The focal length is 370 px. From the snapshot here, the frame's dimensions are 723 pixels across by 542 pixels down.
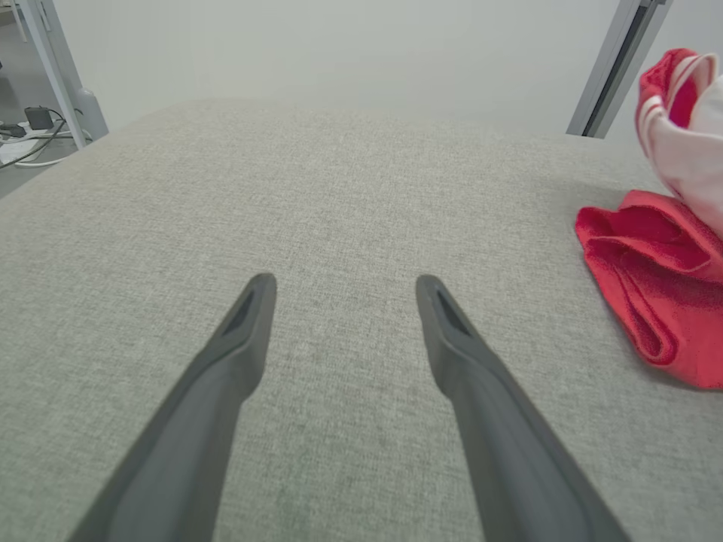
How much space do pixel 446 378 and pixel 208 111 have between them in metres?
0.416

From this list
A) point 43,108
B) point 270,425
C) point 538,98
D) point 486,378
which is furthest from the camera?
point 43,108

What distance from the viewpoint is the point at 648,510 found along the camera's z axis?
0.127 meters

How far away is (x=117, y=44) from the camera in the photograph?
0.708 m

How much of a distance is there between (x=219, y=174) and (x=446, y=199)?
0.551ft

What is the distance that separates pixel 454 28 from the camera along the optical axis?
0.586m

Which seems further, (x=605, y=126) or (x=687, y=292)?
(x=605, y=126)

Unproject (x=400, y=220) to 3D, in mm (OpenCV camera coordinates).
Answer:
(25, -32, 233)

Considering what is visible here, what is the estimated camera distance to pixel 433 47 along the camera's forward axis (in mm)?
611

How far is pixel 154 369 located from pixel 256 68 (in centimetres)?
69.6

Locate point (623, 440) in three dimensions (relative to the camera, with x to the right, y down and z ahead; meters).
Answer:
(0.102, 0.066, 0.143)

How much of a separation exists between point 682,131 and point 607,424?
14.1 centimetres

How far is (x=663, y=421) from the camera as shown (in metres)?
0.148

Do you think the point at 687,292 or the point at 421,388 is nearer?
the point at 421,388

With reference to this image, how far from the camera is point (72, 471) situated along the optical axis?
0.129 meters

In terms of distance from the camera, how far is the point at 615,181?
0.947ft

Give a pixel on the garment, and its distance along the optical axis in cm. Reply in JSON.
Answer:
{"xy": [675, 301], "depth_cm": 17.4}

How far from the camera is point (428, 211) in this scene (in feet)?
0.795
